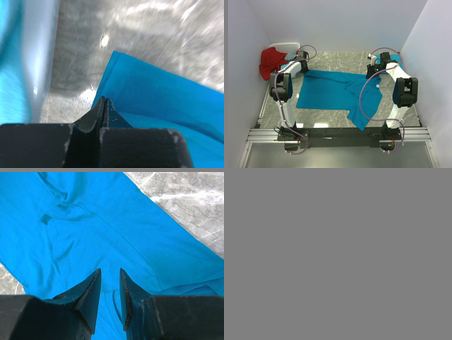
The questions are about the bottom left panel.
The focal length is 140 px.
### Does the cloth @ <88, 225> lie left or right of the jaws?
left

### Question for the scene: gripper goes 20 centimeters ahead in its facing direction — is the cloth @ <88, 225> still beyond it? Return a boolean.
False

